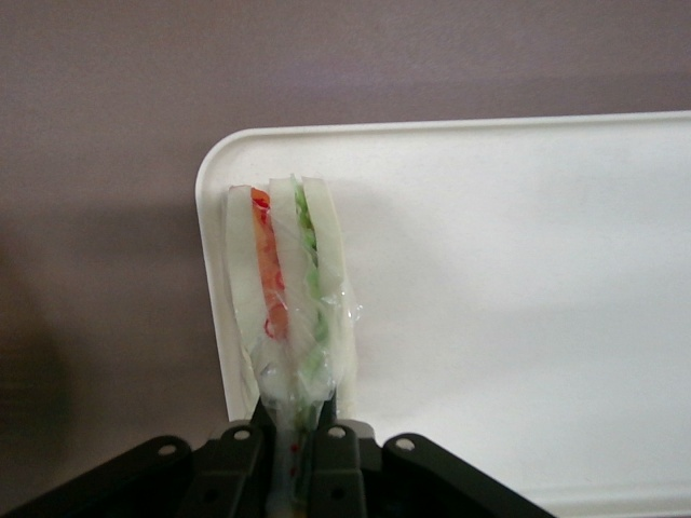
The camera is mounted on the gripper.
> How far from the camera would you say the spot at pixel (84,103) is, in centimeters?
21.4 cm.
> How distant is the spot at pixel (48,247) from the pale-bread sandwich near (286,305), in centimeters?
17.4 cm.
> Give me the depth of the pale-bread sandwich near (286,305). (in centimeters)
14.6 cm.
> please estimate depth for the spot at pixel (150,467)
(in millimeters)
100 mm.
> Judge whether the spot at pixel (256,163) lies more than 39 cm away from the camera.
No.
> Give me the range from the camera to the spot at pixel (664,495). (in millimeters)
298 mm.
